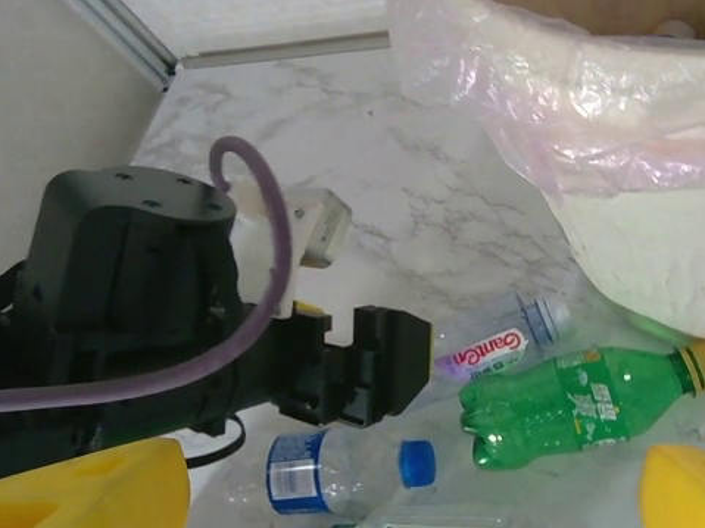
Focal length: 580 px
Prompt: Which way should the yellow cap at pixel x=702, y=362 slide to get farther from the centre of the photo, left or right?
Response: Right.

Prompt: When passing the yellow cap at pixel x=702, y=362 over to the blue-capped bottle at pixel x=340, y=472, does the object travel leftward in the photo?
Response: Yes.

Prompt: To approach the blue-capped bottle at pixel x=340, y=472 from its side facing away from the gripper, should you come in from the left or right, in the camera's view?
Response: Left.

